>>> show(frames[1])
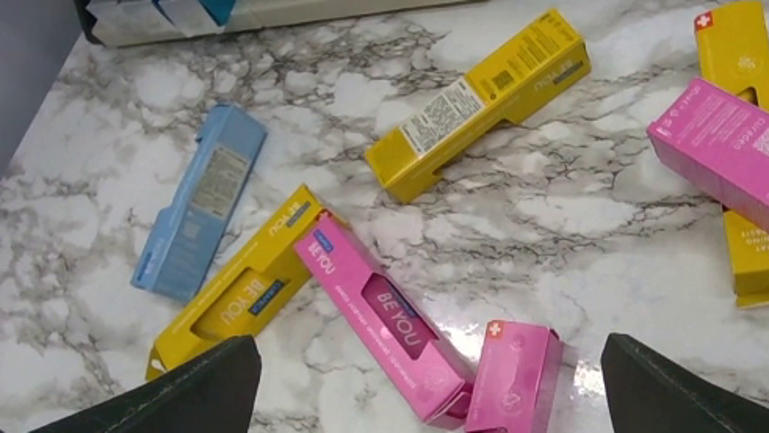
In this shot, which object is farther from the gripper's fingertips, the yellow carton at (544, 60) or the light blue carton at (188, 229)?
light blue carton
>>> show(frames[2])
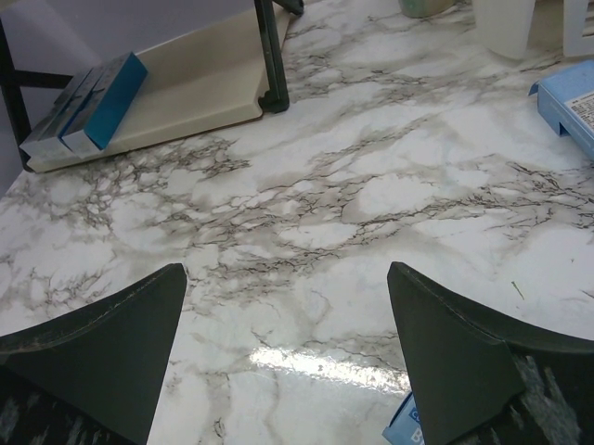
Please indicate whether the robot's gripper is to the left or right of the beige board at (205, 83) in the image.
right
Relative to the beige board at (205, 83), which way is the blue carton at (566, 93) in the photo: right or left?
right
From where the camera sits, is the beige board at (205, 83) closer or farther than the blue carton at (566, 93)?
farther
